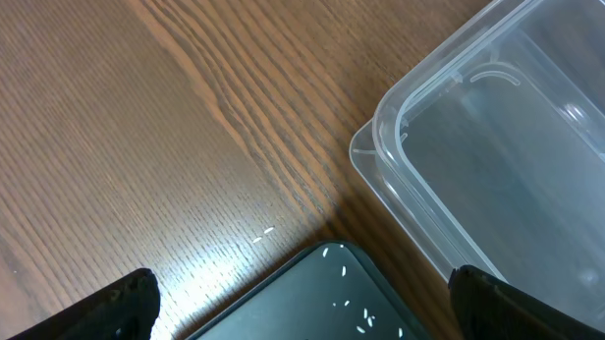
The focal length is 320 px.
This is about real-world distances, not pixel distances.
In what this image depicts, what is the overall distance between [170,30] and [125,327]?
8.75 inches

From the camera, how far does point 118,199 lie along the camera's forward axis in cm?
23.6

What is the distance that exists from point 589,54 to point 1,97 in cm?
43.2

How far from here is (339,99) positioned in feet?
0.745

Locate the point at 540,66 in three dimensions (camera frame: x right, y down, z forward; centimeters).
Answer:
(16.3, -7.1, 21.6)

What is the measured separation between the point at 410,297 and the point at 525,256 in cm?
8.1

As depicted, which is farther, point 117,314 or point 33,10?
point 33,10

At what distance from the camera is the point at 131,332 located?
0.084 meters

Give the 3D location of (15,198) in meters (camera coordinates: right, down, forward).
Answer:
(-0.222, 0.022, 0.243)

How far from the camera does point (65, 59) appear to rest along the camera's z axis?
246mm

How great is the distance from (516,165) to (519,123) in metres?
0.029

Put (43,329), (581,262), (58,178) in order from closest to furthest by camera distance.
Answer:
(43,329), (581,262), (58,178)

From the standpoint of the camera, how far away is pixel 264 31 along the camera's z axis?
0.234 meters

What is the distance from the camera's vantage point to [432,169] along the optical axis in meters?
0.219

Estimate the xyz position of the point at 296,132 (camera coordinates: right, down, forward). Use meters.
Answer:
(-0.005, -0.027, 0.228)

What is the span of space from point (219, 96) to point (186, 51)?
0.044 metres

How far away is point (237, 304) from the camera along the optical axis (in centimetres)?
22.3

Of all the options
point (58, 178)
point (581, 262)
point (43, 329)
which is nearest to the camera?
point (43, 329)

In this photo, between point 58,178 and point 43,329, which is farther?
point 58,178

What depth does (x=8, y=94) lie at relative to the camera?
0.248 meters

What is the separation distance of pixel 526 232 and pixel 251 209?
18.8 centimetres

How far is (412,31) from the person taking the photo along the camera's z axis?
0.225m
